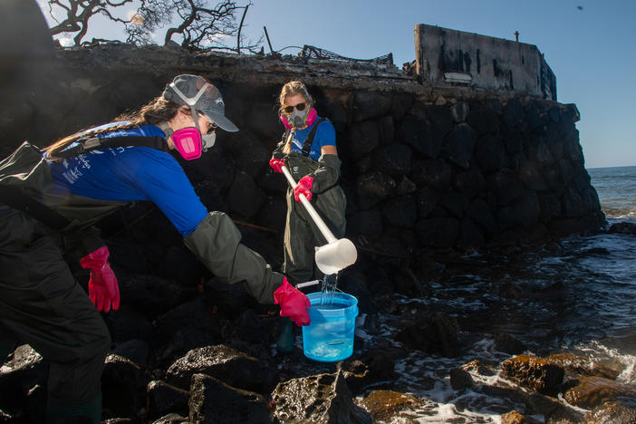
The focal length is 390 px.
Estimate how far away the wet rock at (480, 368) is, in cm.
287.1
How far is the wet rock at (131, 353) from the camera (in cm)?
292.0
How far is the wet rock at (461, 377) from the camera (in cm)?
265.0
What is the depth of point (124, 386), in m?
2.230
